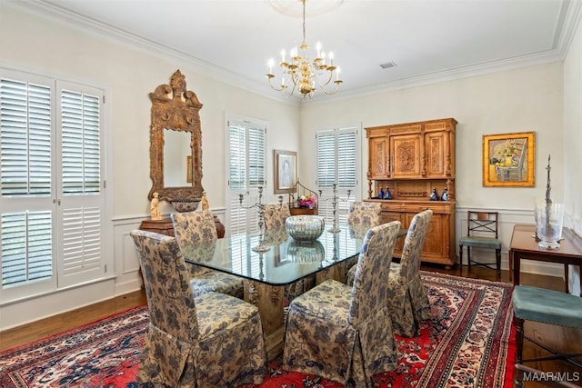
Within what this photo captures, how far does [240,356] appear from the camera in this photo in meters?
1.95

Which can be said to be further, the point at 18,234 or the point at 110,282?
the point at 110,282

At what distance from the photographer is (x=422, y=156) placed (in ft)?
16.0

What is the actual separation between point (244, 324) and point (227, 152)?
3.44 metres

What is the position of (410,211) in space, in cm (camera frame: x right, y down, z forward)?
(185, 27, 482)

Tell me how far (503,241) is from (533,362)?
9.35ft

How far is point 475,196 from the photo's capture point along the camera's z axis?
4793mm

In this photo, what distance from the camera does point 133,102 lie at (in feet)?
12.4

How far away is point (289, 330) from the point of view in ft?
6.94

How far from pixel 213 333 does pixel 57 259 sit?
2.34 m

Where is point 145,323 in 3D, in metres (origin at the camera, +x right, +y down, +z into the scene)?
(-1.33, 1.19, 2.86)

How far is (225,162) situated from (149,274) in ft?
10.8

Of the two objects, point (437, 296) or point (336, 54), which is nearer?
point (437, 296)

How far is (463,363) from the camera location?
220cm

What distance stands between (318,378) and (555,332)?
7.02 feet

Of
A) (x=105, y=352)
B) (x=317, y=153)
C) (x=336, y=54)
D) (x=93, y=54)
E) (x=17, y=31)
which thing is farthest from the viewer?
(x=317, y=153)

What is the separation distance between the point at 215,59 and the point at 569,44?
4.42 m

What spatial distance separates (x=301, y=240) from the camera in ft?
9.53

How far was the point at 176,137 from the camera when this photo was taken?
425 cm

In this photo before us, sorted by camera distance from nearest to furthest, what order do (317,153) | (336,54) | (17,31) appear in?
(17,31) → (336,54) → (317,153)

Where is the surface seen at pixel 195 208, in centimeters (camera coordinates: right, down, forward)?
(-131, 20, 432)

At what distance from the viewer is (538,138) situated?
14.2 ft

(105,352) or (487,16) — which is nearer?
(105,352)
